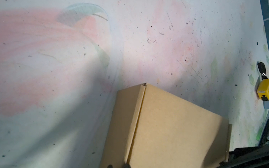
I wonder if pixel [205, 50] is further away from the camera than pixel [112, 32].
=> yes
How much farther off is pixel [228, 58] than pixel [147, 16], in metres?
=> 0.149
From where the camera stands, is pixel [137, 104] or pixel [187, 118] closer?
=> pixel [137, 104]
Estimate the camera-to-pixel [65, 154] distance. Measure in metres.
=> 0.107
